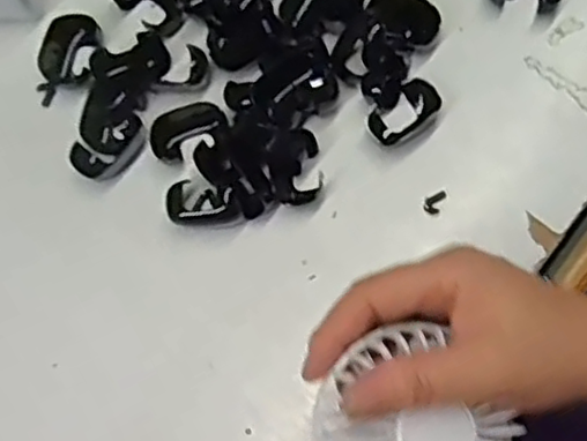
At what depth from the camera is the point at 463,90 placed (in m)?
0.43

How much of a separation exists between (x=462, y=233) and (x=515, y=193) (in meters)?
0.04

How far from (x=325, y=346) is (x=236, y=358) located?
10.5cm

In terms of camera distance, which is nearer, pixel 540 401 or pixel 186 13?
pixel 540 401

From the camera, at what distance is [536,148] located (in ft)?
1.35

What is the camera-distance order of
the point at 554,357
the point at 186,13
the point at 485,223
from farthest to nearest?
the point at 186,13, the point at 485,223, the point at 554,357

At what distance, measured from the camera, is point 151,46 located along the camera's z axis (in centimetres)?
45.8

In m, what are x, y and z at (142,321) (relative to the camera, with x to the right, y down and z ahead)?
(-0.080, 0.055, 0.426)

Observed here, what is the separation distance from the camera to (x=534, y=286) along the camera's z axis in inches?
12.10

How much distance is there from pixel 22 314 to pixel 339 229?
18.1cm

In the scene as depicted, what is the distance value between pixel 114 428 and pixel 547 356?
242 mm

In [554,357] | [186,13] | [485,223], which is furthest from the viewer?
[186,13]

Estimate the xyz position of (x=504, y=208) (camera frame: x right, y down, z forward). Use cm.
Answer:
(11.7, -0.7, 40.9)

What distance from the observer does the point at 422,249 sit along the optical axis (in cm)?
40.9

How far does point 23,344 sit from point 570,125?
32.6cm

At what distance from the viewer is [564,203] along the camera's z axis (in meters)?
0.40

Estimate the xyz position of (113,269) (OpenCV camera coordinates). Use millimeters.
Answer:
(-97, 28, 435)

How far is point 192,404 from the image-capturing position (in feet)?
1.35

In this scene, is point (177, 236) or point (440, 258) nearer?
point (440, 258)

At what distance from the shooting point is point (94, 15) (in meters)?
0.47

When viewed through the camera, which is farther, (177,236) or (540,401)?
(177,236)

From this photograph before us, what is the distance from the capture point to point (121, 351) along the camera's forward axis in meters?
0.43
